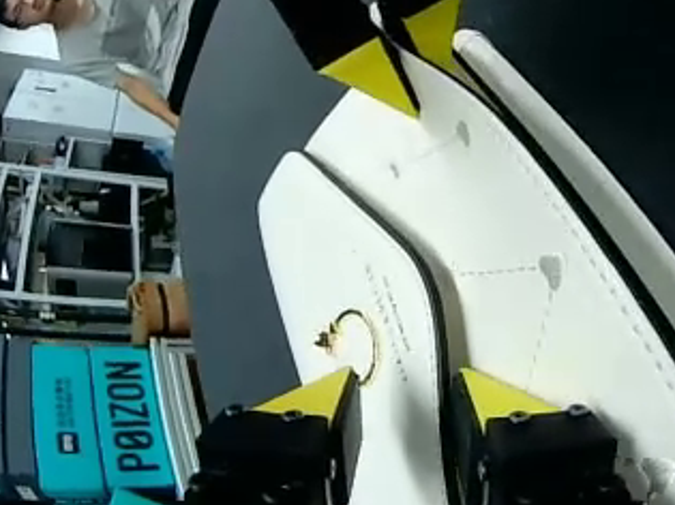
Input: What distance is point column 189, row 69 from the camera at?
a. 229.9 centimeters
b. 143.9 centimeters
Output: b
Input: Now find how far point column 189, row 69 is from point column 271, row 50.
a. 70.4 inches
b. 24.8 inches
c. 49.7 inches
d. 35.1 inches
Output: c
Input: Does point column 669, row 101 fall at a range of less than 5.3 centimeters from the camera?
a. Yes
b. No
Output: b
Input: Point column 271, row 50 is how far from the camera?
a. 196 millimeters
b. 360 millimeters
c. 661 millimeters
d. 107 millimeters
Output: b
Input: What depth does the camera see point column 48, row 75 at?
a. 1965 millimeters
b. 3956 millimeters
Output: b
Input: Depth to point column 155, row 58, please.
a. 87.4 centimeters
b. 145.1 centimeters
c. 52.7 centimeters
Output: b
